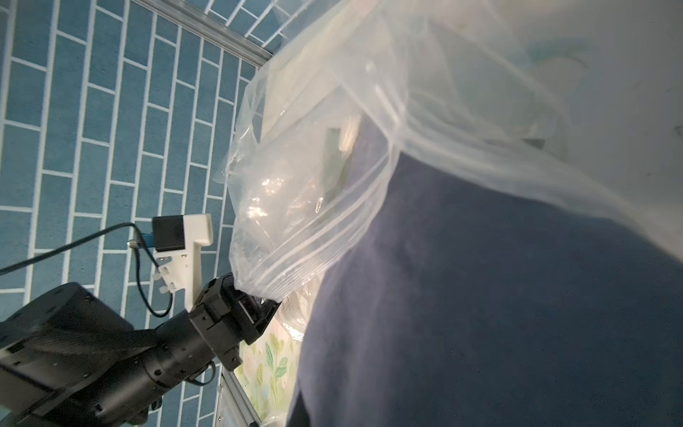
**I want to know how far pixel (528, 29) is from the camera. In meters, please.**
approximately 0.189 m

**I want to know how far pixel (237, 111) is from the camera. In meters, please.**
approximately 0.582 m

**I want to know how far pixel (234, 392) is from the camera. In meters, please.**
approximately 0.554 m

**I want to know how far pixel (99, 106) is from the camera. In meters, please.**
approximately 0.432 m

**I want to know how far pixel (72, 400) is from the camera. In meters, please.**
approximately 0.184 m

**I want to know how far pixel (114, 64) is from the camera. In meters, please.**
approximately 0.439 m

